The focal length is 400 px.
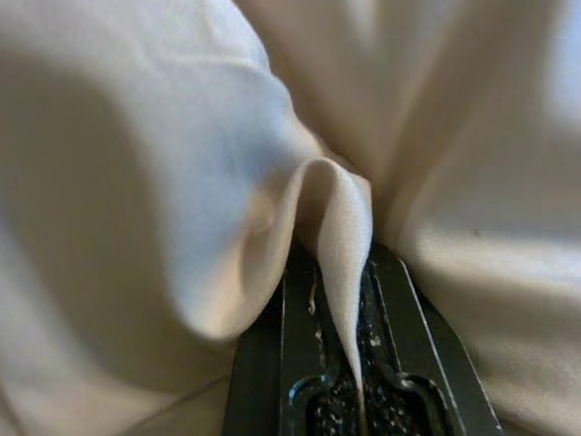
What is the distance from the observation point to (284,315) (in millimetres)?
61

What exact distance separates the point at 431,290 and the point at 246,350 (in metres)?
0.032

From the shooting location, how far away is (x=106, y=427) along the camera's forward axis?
0.259 feet

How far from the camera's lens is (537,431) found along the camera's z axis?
0.205 ft

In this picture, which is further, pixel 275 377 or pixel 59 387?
pixel 59 387

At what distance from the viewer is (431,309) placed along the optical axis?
6.2cm

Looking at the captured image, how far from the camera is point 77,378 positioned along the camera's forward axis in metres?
0.080

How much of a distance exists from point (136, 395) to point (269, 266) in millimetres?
42

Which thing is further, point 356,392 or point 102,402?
point 102,402

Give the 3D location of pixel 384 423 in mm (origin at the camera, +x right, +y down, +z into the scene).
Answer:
(12, 27, 53)

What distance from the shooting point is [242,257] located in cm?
6.4

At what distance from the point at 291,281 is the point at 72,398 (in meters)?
0.052

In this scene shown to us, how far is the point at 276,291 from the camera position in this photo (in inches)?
2.56

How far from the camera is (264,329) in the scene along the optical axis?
63 mm

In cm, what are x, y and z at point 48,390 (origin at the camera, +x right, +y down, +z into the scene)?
(-4.7, 3.4, 7.8)

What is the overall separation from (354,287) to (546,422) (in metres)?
0.037

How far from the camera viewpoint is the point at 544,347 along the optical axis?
62 millimetres

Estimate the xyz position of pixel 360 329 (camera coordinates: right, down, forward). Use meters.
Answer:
(0.011, 0.017, 0.061)

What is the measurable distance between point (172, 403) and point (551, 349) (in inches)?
2.69

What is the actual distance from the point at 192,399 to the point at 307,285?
3.6 cm
